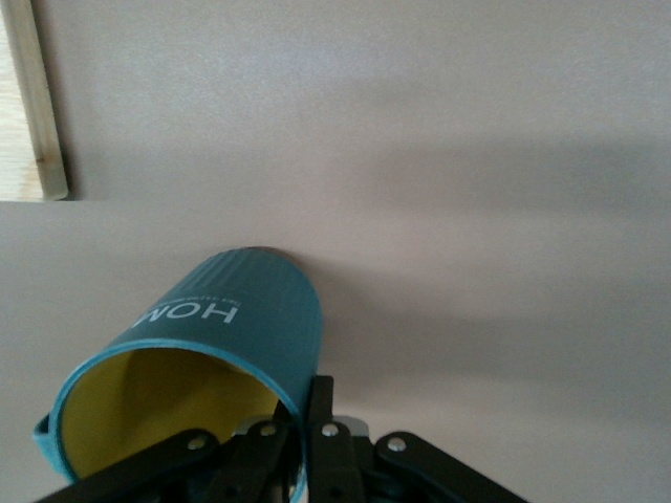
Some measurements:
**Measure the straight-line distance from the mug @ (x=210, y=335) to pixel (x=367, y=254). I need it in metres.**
0.099 m

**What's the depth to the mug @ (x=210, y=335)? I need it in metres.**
0.118 m

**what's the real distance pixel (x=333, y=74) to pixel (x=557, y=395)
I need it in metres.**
0.192 m

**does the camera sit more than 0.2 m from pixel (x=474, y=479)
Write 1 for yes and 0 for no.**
0

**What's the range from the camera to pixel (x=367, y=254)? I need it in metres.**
0.200 m

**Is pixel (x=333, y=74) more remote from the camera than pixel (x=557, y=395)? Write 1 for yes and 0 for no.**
0

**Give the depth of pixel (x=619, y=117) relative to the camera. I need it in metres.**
0.165 m

